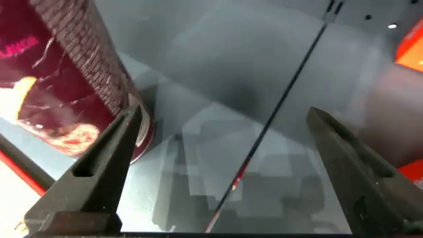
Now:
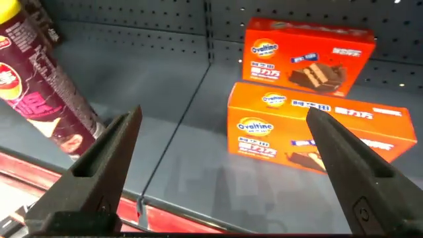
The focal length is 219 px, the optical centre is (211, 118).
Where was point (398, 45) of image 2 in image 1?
out of view
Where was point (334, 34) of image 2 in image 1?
out of view
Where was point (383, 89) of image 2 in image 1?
out of view
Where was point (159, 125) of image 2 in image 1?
[230, 124]
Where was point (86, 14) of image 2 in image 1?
out of view
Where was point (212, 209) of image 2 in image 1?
out of view
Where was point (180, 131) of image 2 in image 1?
[274, 147]
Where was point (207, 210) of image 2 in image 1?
out of view
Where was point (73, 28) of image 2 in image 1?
out of view
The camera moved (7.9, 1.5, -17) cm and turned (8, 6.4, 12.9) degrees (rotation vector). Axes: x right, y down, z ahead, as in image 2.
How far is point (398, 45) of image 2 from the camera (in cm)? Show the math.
Match in image 1: out of view, so can't triangulate
Depth ≈ 30.4 cm
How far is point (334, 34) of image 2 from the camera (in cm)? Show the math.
Match in image 1: out of view, so can't triangulate
Depth ≈ 29.2 cm
